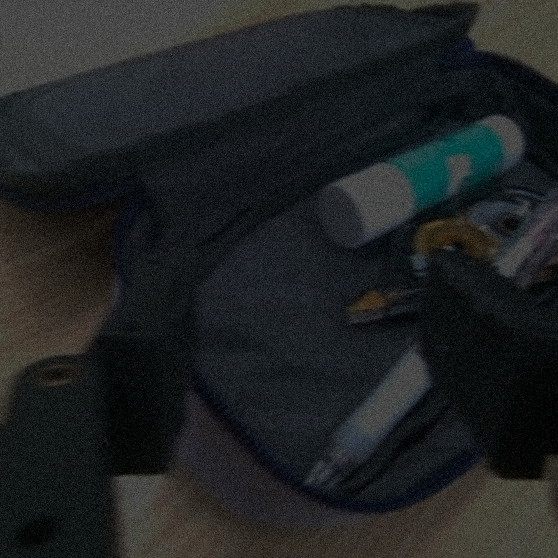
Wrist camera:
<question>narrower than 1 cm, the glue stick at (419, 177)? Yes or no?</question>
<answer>No.</answer>
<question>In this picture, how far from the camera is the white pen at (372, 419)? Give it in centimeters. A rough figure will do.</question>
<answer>14</answer>
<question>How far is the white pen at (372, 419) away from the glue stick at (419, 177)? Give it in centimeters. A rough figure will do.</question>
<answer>10</answer>
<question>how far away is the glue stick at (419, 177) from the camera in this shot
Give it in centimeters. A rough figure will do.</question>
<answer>19</answer>
